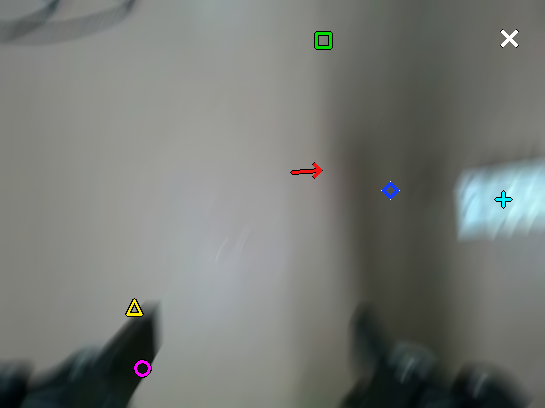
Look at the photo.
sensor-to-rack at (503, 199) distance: 50.7 cm
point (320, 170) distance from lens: 60.6 cm
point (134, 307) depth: 65.0 cm
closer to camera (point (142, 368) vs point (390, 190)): point (142, 368)
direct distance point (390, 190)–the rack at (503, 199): 17.4 cm
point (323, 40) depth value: 57.7 cm
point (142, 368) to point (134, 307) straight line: 59.0 cm
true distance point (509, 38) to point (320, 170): 39.5 cm
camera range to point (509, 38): 56.7 cm
